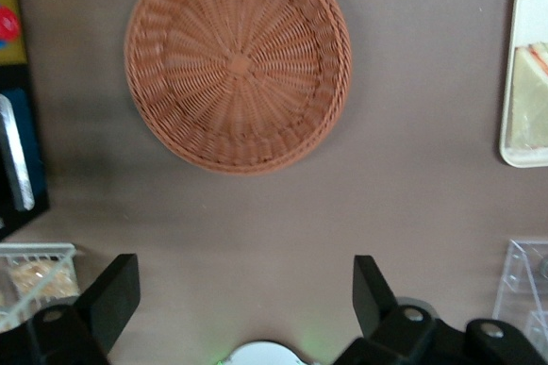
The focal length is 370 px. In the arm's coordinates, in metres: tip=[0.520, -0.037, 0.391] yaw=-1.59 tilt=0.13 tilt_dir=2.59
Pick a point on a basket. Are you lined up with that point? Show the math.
Basket: pixel (239, 49)
Spot straight below the gripper: (282, 108)
Offset right in the image ~ -0.060 m
Offset up in the image ~ 0.084 m
Image right, in the arm's axes = (cos(yaw), sin(yaw)) = (cos(-1.59), sin(-1.59)) = (-0.019, -1.000)
Image up, in the arm's axes = (-sin(yaw), cos(yaw)) = (1.000, -0.019)
Move = offset right * image right + offset up * image up = -0.060 * (-0.019, -1.000) + 0.084 * (1.000, -0.019) = (0.085, 0.058) m
Target = tip + move = (0.520, -0.037) + (0.085, 0.058) = (0.605, 0.021) m
Length of the move = sqrt(0.085**2 + 0.058**2) = 0.103 m
Lined up (within 0.02 m)? 0.103 >= 0.02, so no
